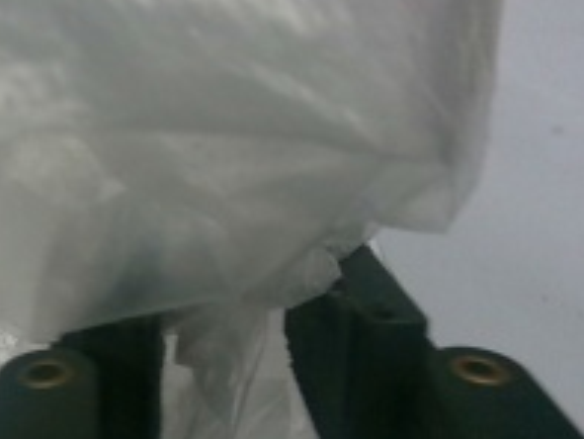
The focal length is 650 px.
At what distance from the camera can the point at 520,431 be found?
66mm

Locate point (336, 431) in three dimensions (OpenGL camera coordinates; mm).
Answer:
(5, -27, -84)

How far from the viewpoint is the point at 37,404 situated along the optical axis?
0.062 meters

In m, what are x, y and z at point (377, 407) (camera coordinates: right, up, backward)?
(0.010, -0.023, -0.080)

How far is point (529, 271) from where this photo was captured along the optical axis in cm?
23.5

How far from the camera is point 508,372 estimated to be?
0.076 m

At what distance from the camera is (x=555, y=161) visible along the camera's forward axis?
0.254m

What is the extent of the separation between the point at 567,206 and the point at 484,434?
199 millimetres

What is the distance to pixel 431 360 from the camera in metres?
0.077

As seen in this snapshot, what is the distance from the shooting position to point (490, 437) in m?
0.064

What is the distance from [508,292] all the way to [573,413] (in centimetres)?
4.2

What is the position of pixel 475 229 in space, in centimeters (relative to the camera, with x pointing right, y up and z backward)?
(6.2, -0.4, -23.8)

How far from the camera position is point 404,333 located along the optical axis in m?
0.078

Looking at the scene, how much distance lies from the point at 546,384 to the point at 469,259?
45mm

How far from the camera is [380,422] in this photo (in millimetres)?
80
